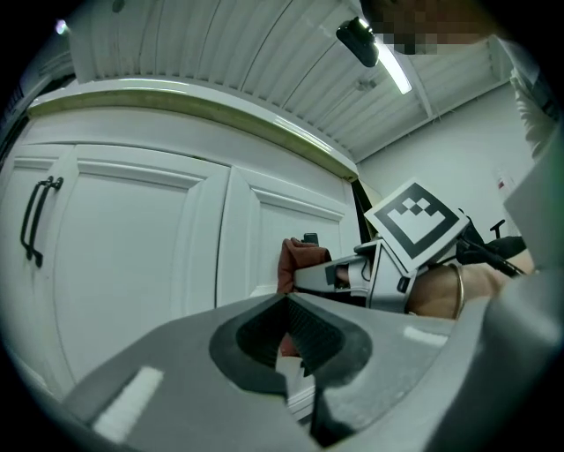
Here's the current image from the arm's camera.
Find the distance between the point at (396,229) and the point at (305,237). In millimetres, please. ~137 mm
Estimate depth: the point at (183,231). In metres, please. ~0.137 m
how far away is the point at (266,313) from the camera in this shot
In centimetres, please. ~8.1 cm
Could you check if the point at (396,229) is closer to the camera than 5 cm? no
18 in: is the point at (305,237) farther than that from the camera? no
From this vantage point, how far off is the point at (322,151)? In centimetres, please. ~27.5 cm
